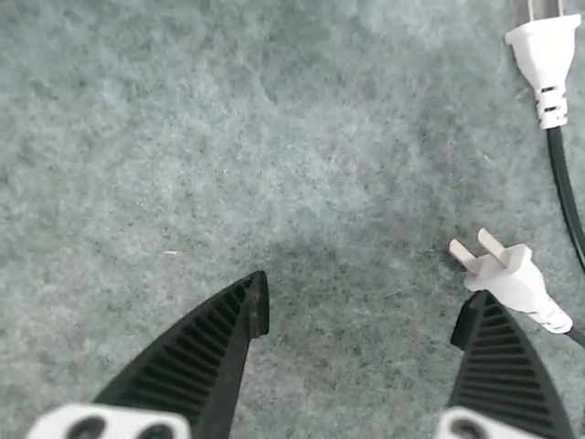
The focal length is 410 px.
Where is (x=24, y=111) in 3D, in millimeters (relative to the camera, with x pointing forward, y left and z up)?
(133, 84, 33)

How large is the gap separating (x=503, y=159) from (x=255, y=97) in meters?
0.101

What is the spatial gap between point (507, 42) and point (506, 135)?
0.036 metres

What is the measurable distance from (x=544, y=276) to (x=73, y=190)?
0.184 m

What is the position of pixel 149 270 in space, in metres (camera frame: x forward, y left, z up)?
(0.141, 0.047, -0.019)

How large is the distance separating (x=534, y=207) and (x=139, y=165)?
0.154 m

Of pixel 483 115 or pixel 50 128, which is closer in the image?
pixel 50 128

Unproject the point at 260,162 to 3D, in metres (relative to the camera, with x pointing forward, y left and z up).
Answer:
(0.146, 0.010, 0.019)

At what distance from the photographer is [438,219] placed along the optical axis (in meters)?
0.161

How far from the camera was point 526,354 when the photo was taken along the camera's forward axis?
0.095 m

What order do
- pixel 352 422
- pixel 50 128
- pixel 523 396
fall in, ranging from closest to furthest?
pixel 523 396, pixel 50 128, pixel 352 422

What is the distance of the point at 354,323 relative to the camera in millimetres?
156

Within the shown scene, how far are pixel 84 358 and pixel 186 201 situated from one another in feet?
0.203

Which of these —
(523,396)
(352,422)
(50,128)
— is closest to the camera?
(523,396)

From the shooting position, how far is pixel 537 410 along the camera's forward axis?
0.081 metres

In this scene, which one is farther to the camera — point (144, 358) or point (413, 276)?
point (413, 276)

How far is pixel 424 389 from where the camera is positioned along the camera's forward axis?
164mm

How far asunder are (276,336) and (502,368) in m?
0.079

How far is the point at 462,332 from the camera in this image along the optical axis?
0.115 m

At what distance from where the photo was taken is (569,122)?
6.77 inches

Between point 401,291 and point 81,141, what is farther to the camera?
point 401,291

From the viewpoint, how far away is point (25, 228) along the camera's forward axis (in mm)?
134

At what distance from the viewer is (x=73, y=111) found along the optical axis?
0.136 metres
